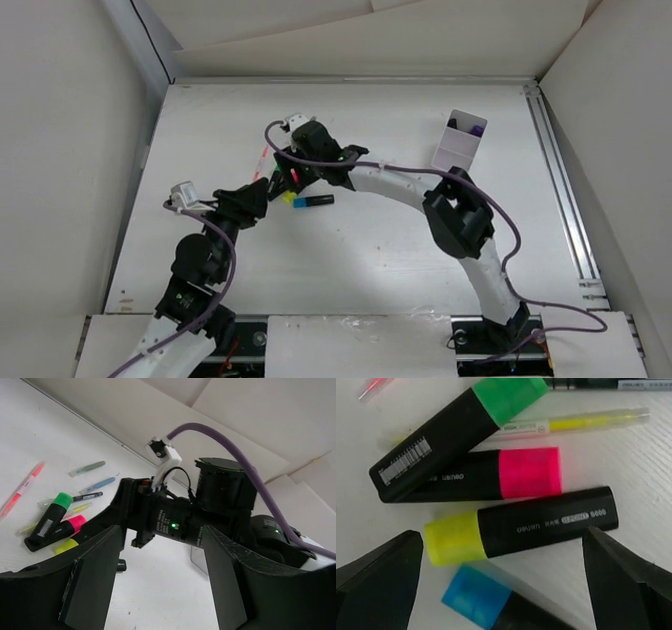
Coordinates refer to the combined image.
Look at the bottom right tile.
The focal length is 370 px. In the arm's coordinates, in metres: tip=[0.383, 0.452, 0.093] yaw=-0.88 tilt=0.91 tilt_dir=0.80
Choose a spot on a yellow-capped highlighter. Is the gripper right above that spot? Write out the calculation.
Yellow-capped highlighter: pixel (521, 528)
Going straight down, the gripper lands at: (516, 527)
Gap right in the picture ≈ 0.003 m
Gap up in the picture ≈ -0.001 m
Picture right, in the arm's axes = (cos(yaw), sin(yaw)) = (cos(-0.88), sin(-0.88)) = (0.637, -0.771)
Picture up, in the arm's axes = (-sin(yaw), cos(yaw)) = (0.771, 0.637)
Move = gap right * picture right + gap up * picture up = 0.003 * (0.637, -0.771) + (-0.001) * (0.771, 0.637) = (0.001, -0.003) m
New position = tip + move = (0.383, 0.452) + (0.001, -0.003) = (0.384, 0.449) m
Distance to move = sqrt(0.001^2 + (-0.003)^2) = 0.003 m
Lined up (within 0.02 m)? 0.003 < 0.02, so yes
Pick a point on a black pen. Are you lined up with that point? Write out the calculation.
Black pen: pixel (632, 379)
Going straight down, the gripper lands at: (516, 527)
Gap right in the picture ≈ 0.062 m
Gap up in the picture ≈ 0.076 m
Picture right, in the arm's axes = (cos(yaw), sin(yaw)) = (cos(-0.88), sin(-0.88)) = (0.637, -0.771)
Picture up, in the arm's axes = (-sin(yaw), cos(yaw)) = (0.771, 0.637)
Move = gap right * picture right + gap up * picture up = 0.062 * (0.637, -0.771) + 0.076 * (0.771, 0.637) = (0.098, 0.001) m
New position = tip + move = (0.383, 0.452) + (0.098, 0.001) = (0.481, 0.453) m
Distance to move = sqrt(0.098^2 + 0.001^2) = 0.098 m
Lined up (within 0.02 m)? 0.098 >= 0.02, so no
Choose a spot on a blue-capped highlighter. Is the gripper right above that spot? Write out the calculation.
Blue-capped highlighter: pixel (521, 625)
Going straight down, the gripper lands at: (516, 527)
Gap right in the picture ≈ 0.001 m
Gap up in the picture ≈ -0.053 m
Picture right, in the arm's axes = (cos(yaw), sin(yaw)) = (cos(-0.88), sin(-0.88)) = (0.637, -0.771)
Picture up, in the arm's axes = (-sin(yaw), cos(yaw)) = (0.771, 0.637)
Move = gap right * picture right + gap up * picture up = 0.001 * (0.637, -0.771) + (-0.053) * (0.771, 0.637) = (-0.040, -0.035) m
New position = tip + move = (0.383, 0.452) + (-0.040, -0.035) = (0.343, 0.417) m
Distance to move = sqrt((-0.040)^2 + (-0.035)^2) = 0.053 m
Lined up (within 0.02 m)? 0.053 >= 0.02, so no
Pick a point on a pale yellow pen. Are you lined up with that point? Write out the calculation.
Pale yellow pen: pixel (588, 422)
Going straight down, the gripper lands at: (516, 527)
Gap right in the picture ≈ 0.038 m
Gap up in the picture ≈ 0.055 m
Picture right, in the arm's axes = (cos(yaw), sin(yaw)) = (cos(-0.88), sin(-0.88)) = (0.637, -0.771)
Picture up, in the arm's axes = (-sin(yaw), cos(yaw)) = (0.771, 0.637)
Move = gap right * picture right + gap up * picture up = 0.038 * (0.637, -0.771) + 0.055 * (0.771, 0.637) = (0.067, 0.006) m
New position = tip + move = (0.383, 0.452) + (0.067, 0.006) = (0.450, 0.458) m
Distance to move = sqrt(0.067^2 + 0.006^2) = 0.067 m
Lined up (within 0.02 m)? 0.067 >= 0.02, so no
